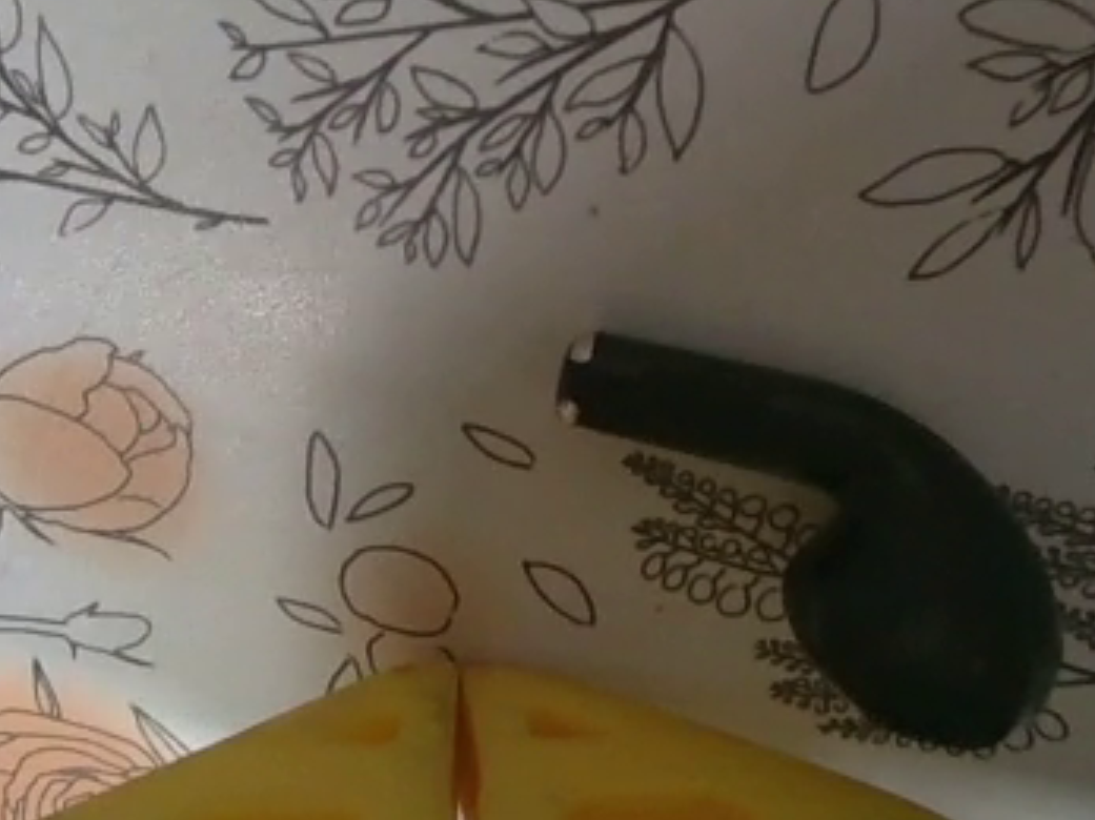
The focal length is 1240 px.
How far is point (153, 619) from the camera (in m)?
0.10
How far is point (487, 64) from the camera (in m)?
0.07
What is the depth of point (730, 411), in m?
0.08
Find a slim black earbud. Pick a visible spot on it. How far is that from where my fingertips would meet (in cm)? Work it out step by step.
Where the fingertips would meet: pixel (466, 714), depth ≈ 9.3 cm
Slim black earbud: pixel (923, 607), depth ≈ 7.7 cm
Ahead = object depth − fingertip depth = 7.7 − 9.3 = -1.6 cm
Right of the fingertips ≈ 2.9 cm
Down from the fingertips ≈ -1.3 cm
Distance = √(ahead² + right² + down²) = √((-1.6)² + 2.9² + (-1.3)²) = 3.6 cm
